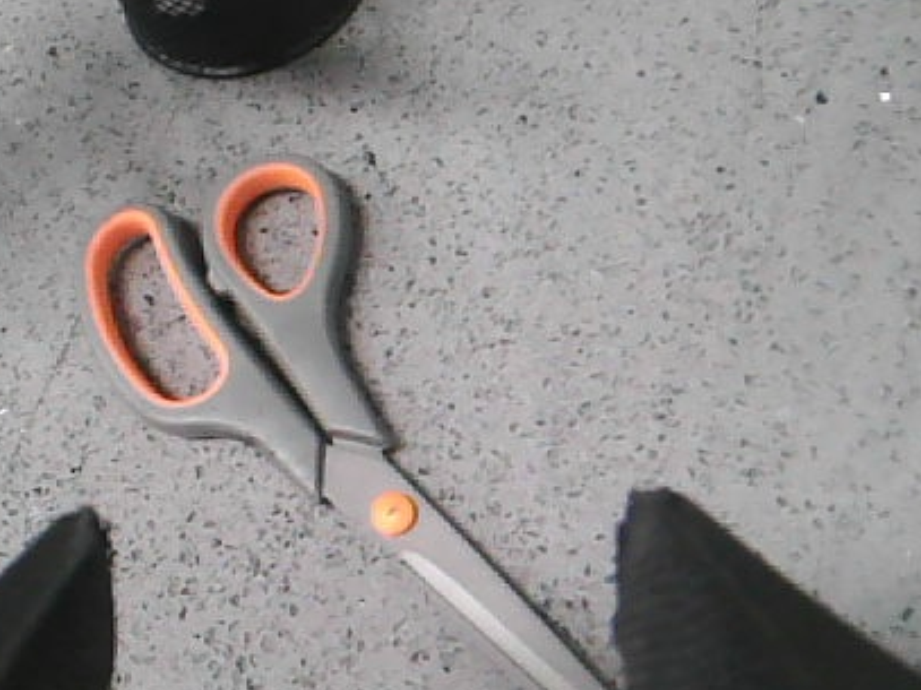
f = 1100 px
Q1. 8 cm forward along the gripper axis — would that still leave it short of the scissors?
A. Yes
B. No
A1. A.

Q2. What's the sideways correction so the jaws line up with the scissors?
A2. Left 2.0 cm

